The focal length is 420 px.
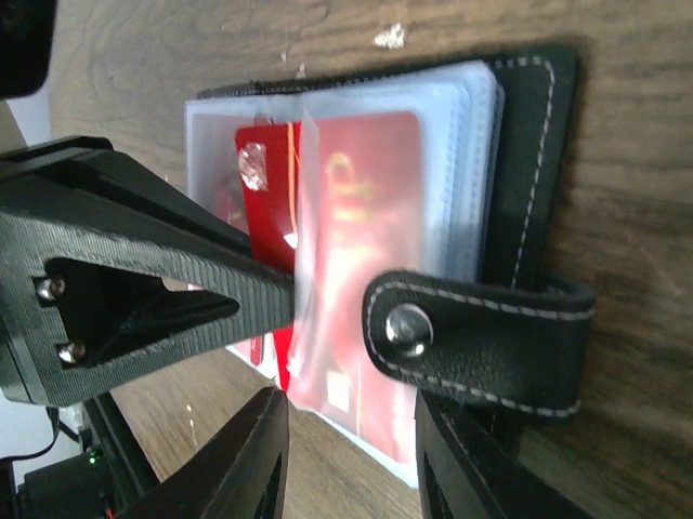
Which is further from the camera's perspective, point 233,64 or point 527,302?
point 233,64

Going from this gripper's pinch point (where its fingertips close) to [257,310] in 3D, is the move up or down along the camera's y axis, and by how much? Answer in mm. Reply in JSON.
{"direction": "up", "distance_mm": 20}

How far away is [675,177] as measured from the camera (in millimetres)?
66

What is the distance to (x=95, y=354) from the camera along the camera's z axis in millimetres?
125

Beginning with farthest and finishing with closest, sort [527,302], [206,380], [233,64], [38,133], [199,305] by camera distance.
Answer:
[38,133] → [206,380] → [233,64] → [199,305] → [527,302]

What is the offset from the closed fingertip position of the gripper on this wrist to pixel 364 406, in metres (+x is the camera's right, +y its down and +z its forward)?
(0.004, 0.004, 0.014)

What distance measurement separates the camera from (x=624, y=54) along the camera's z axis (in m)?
0.07

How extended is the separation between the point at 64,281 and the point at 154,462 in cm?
24.6

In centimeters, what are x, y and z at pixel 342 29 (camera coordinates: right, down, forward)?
(0.0, -6.4, 11.8)

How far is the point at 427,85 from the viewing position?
0.08 meters

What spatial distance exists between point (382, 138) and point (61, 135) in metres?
0.49

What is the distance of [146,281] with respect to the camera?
14.8 centimetres

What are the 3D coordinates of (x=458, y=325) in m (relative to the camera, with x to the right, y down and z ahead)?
(0.020, 0.012, 0.074)

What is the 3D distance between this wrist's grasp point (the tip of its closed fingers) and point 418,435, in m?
0.02

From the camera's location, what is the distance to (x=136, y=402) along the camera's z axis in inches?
12.74

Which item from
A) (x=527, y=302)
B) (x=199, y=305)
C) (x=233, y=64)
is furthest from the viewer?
(x=233, y=64)

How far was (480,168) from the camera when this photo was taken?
8.0cm

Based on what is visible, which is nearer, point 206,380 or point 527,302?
point 527,302

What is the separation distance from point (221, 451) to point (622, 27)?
9.3cm

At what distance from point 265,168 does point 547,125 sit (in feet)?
0.22

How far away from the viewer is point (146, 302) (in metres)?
0.14

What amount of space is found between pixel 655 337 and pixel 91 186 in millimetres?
144

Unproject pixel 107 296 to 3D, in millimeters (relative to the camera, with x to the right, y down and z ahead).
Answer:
(-77, 12, 136)

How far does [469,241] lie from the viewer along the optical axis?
3.26 inches

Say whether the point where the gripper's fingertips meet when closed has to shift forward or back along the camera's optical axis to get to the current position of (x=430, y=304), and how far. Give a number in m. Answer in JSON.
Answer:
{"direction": "back", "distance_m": 0.018}

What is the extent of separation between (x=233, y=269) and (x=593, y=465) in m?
0.09
